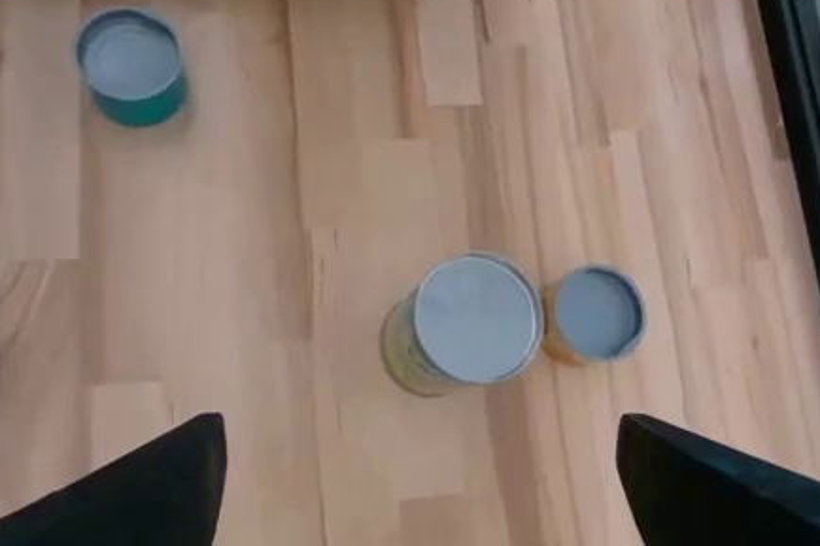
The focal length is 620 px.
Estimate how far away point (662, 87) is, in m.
0.476
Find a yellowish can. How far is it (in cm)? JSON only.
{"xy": [463, 327], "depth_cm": 31.2}
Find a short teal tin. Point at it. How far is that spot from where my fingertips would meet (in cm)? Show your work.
Where the fingertips would meet: at (431, 437), depth ≈ 10.9 cm
Short teal tin: at (133, 63), depth ≈ 37.7 cm
Ahead = object depth - fingertip depth = 37.7 - 10.9 = 26.8 cm
Right of the fingertips ≈ -15.8 cm
Down from the fingertips ≈ -18.5 cm
Total distance = √(ahead² + right² + down²) = √(26.8² + (-15.8)² + (-18.5)²) = 36.2 cm
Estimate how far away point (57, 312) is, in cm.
37.0
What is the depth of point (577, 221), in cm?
44.2
